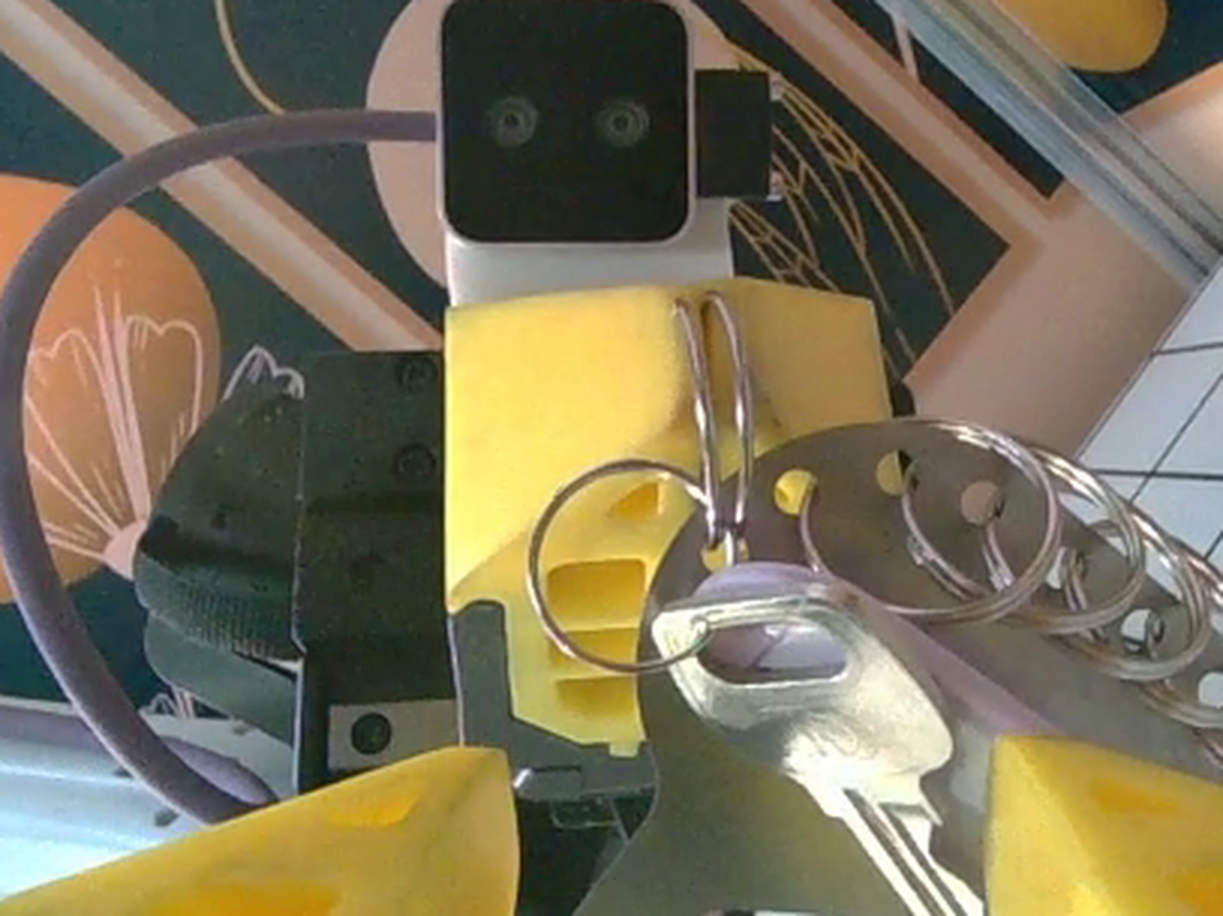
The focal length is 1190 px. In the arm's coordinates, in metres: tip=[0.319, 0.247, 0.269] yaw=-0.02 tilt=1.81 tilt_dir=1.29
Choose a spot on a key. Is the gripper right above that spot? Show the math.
Key: pixel (800, 689)
Where the gripper would land: below the picture
Offset right in the picture ≈ 0.005 m
Offset up in the picture ≈ 0.019 m
Picture right, in the arm's axes = (cos(yaw), sin(yaw)) = (cos(-0.02), sin(-0.02)) = (1.000, -0.020)
Picture up, in the arm's axes = (-sin(yaw), cos(yaw)) = (0.020, 1.000)
Move = offset right * picture right + offset up * picture up = 0.005 * (1.000, -0.020) + 0.019 * (0.020, 1.000) = (0.005, 0.019) m
Goal = tip + move = (0.319, 0.247) + (0.005, 0.019) = (0.324, 0.266) m
Distance to move = sqrt(0.005^2 + 0.019^2) = 0.01965 m
Lined up (within 0.02 m)? 0.01965 < 0.02, so yes
